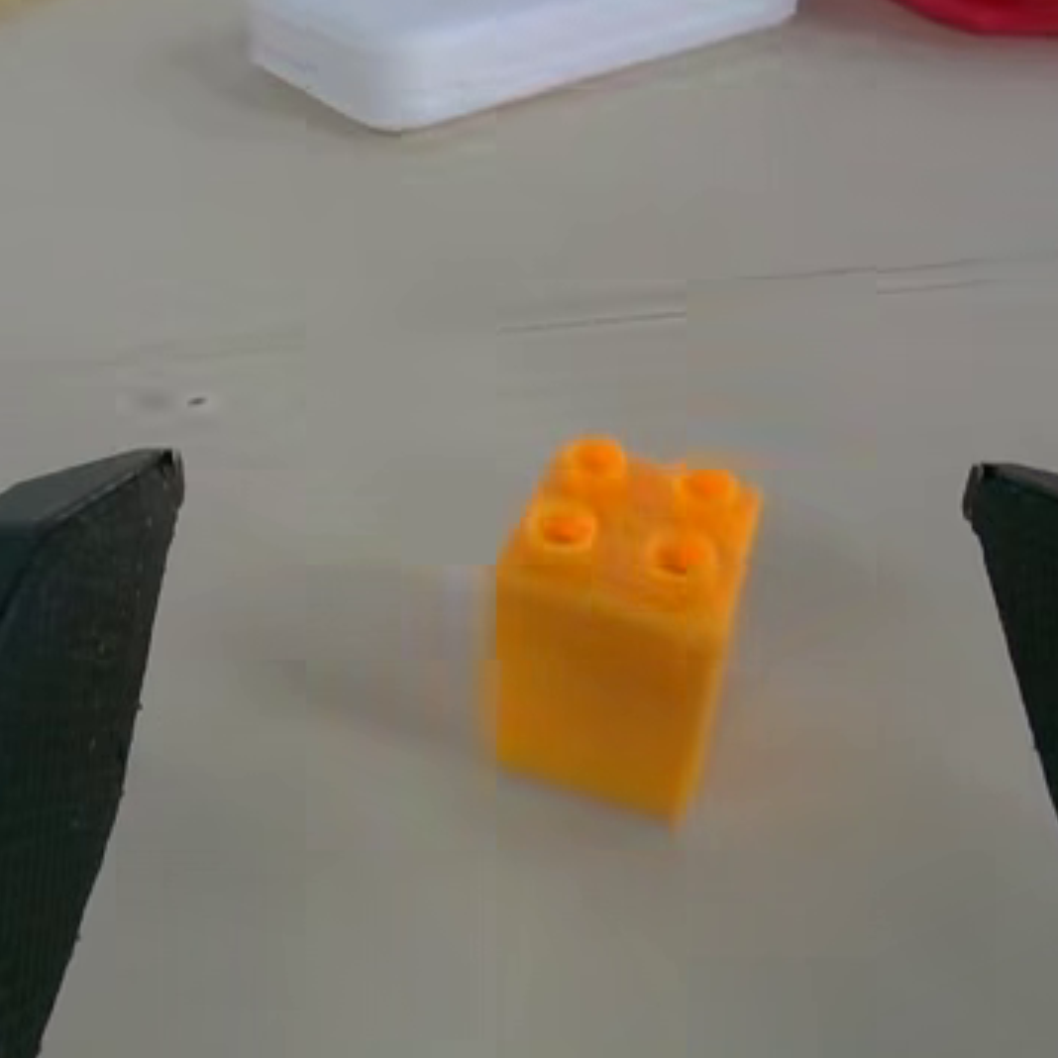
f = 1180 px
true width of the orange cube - 3 cm
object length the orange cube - 5 cm
